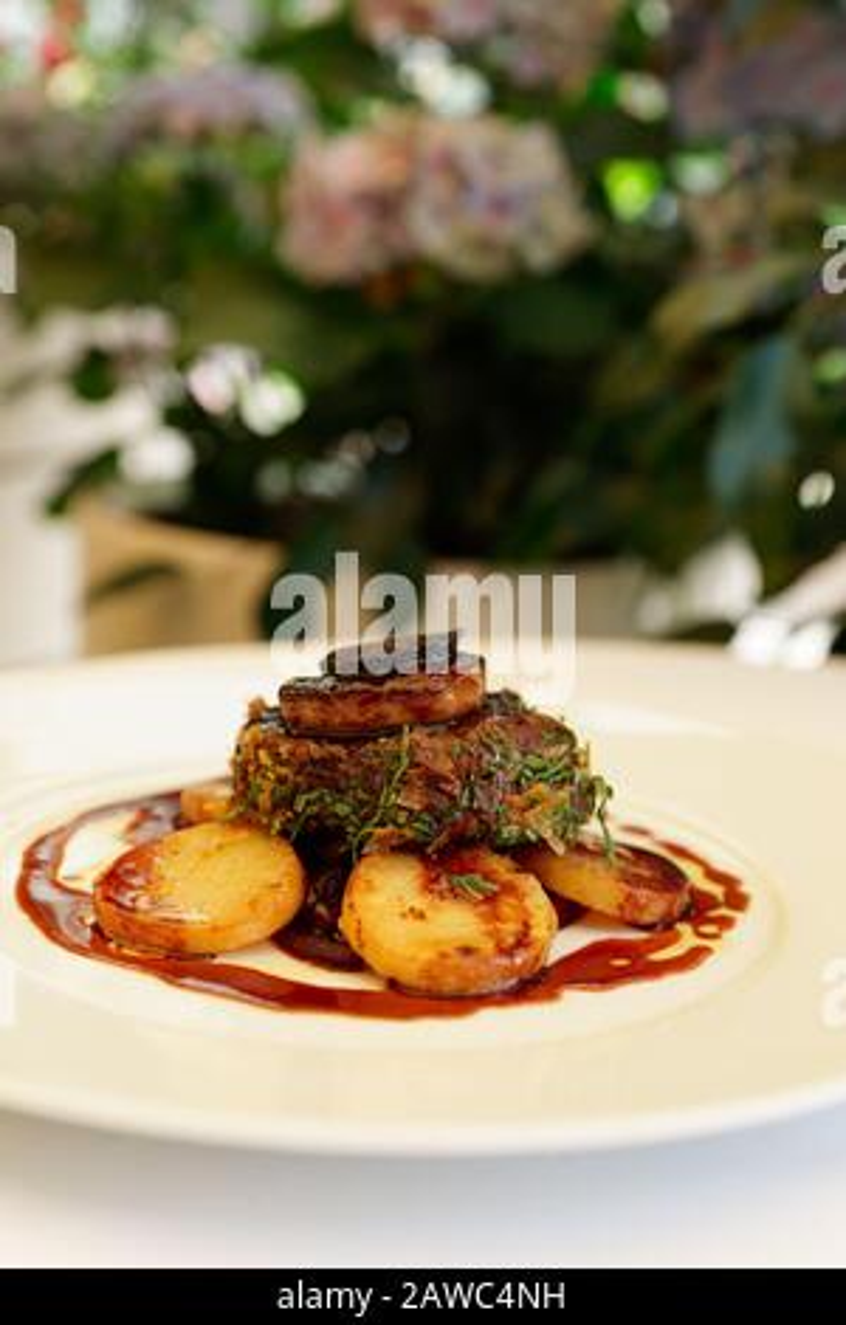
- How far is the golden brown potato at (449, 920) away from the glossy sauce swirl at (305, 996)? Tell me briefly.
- About 1.3 inches apart.
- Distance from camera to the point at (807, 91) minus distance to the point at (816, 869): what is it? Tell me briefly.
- by 9.3 inches
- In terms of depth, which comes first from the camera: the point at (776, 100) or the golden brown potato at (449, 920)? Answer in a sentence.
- The golden brown potato at (449, 920) is closer.
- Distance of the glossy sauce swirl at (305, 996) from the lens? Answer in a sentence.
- Its depth is about 23.9 inches.
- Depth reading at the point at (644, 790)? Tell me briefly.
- Estimated at 27.6 inches.
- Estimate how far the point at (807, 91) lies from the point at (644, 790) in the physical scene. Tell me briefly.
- Estimated: 11.1 inches.
